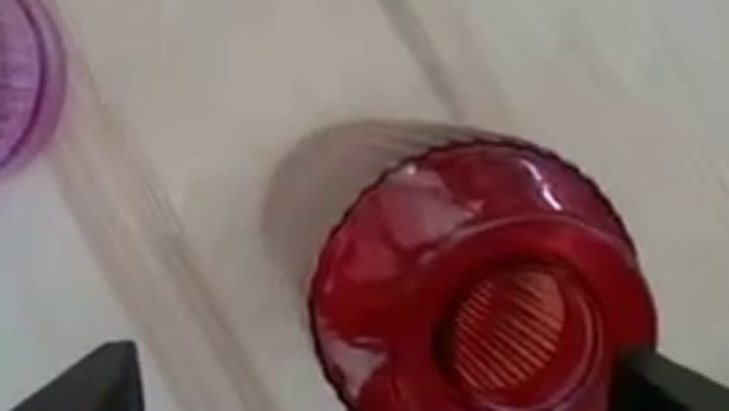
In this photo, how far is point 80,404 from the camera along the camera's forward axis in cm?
8.1

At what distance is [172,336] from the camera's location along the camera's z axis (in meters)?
0.25

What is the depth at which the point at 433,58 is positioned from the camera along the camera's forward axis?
0.803ft

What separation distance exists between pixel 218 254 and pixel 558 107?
102 mm

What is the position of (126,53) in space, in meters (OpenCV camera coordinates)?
(-0.066, -0.042, 0.244)

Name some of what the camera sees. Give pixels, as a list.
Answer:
- red vase (482, 300)

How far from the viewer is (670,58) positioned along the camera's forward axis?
24.5cm

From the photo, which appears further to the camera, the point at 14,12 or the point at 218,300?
the point at 218,300

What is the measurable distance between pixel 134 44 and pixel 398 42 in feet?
0.24

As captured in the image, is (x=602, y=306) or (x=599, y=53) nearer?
(x=602, y=306)

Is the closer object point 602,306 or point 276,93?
point 602,306

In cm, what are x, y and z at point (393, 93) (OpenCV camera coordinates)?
(0.7, -3.0, 24.5)

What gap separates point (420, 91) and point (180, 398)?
17.2cm

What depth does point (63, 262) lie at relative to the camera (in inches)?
9.80

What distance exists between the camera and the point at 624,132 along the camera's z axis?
0.808 ft

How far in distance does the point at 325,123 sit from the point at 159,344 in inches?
3.11

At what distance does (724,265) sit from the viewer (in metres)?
0.25

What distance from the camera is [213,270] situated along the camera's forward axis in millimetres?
249
